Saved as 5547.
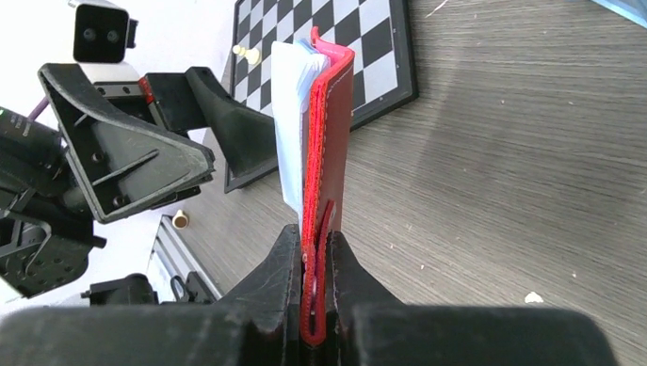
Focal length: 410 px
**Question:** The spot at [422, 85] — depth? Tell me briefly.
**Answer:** Roughly 34.1 cm from the viewpoint.

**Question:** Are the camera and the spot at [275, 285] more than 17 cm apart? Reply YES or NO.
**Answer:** NO.

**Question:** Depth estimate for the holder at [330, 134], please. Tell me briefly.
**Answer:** Maybe 10.6 cm.

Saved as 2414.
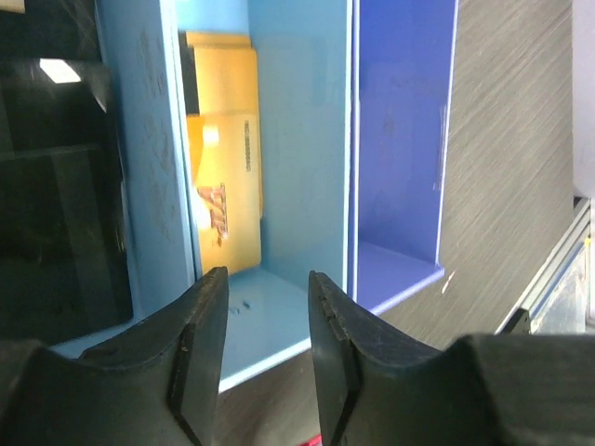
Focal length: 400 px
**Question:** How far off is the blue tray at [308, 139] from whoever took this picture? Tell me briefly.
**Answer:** Depth: 18.5 cm.

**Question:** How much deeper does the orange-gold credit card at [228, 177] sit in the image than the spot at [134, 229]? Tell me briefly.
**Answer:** I'd say 2.9 cm.

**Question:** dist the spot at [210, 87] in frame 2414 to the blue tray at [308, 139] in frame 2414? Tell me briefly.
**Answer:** Straight line: 5.3 cm.

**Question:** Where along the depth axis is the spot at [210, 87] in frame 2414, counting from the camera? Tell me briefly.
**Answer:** Around 18.7 cm.

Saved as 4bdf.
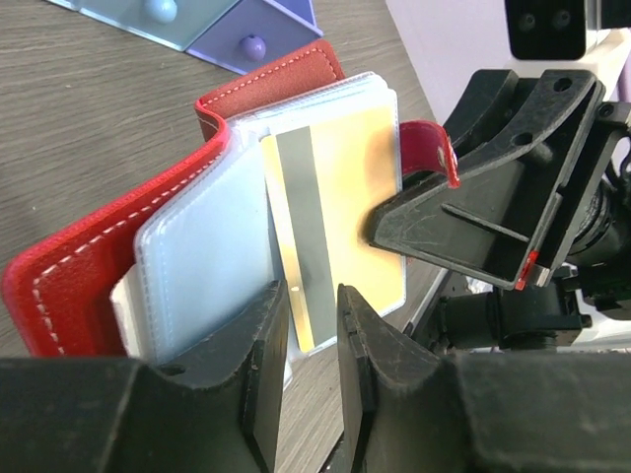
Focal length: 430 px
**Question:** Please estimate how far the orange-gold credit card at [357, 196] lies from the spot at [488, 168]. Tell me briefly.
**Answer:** Around 6.1 cm, point to point.

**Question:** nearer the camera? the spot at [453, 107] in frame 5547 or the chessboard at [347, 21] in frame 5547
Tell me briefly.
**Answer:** The spot at [453, 107] in frame 5547, it seems.

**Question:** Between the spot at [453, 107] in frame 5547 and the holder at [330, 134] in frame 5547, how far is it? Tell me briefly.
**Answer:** Looks like 23.2 cm.

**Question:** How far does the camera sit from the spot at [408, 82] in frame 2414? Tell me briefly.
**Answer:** 22.0 cm, roughly.

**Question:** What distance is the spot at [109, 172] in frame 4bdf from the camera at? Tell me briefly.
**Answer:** Somewhere near 25.2 cm.

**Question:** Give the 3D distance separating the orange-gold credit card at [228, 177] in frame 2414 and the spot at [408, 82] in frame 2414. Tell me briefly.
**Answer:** Roughly 11.0 cm in a straight line.

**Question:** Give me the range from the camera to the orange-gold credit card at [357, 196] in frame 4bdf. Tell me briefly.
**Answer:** 15.2 cm from the camera.

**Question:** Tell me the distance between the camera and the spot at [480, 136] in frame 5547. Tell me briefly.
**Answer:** It's about 28.8 cm away.

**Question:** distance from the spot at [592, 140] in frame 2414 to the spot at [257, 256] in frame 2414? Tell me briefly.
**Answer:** Approximately 51.6 cm.

